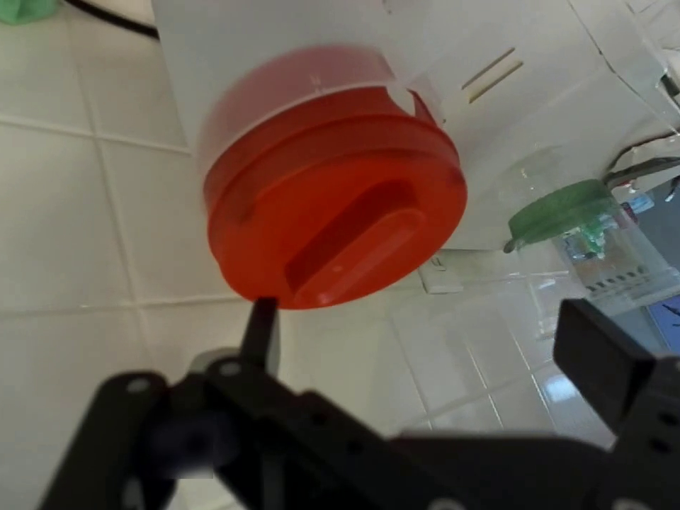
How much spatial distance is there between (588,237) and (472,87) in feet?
0.396

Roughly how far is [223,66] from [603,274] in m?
0.254

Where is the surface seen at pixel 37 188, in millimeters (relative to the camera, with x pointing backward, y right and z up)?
(-262, -155, 34)

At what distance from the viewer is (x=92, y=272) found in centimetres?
26.4

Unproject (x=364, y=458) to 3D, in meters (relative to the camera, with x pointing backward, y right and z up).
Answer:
(-0.082, 0.004, -0.032)

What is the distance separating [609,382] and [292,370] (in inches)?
9.06

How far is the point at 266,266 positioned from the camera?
0.223 metres

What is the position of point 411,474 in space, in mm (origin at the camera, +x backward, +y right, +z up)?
(-76, 10, -32)

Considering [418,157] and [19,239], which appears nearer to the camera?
[418,157]

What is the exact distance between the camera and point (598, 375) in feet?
0.456

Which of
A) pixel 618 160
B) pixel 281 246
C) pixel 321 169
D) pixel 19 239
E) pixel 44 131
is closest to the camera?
pixel 321 169

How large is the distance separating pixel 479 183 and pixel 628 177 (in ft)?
0.527

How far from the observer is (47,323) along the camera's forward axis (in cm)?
23.8

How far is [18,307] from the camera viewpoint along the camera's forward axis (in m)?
0.232

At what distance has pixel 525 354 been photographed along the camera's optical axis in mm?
596

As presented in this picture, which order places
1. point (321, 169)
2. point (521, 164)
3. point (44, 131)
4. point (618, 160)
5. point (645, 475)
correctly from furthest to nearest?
point (618, 160), point (521, 164), point (44, 131), point (321, 169), point (645, 475)

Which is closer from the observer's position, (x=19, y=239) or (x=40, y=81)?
(x=19, y=239)

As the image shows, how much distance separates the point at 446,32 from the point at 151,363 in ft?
0.754

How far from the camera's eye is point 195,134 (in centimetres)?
23.8

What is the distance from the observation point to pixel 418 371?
0.435 metres

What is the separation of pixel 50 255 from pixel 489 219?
1.028 feet

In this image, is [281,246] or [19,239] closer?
[281,246]

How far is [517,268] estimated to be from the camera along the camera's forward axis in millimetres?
672
